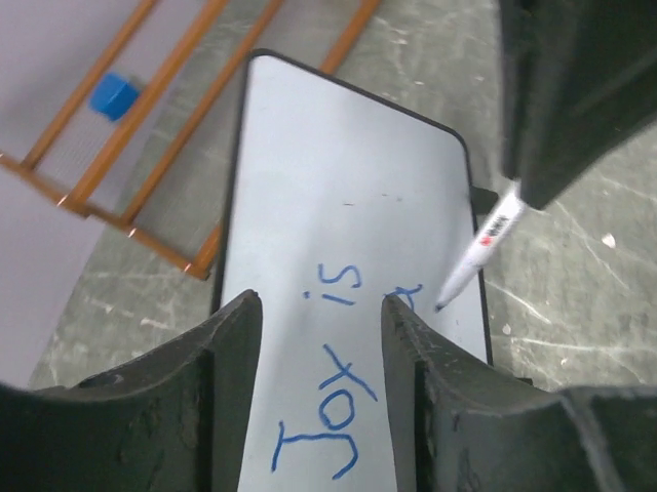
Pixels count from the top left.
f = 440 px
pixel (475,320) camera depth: 13 in
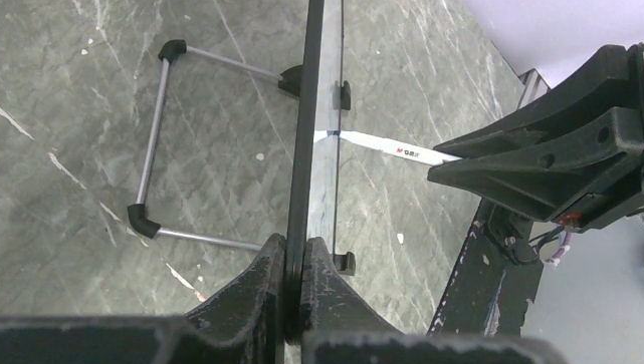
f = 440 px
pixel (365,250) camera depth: 15 in
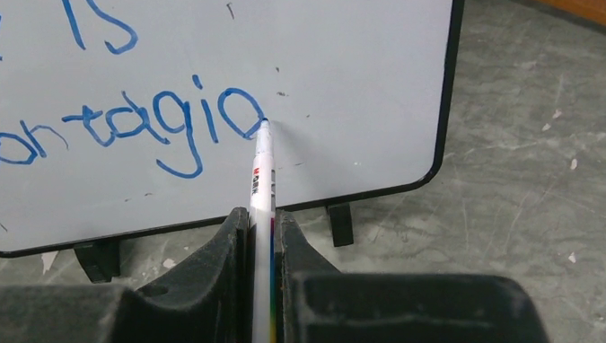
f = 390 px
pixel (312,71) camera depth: 8 in
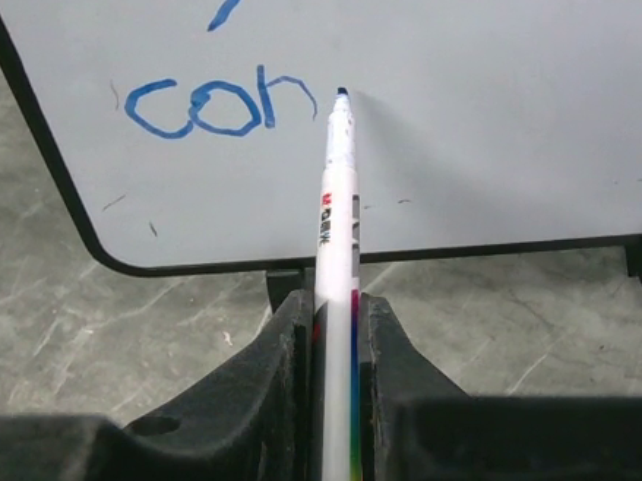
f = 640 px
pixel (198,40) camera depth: 7 in
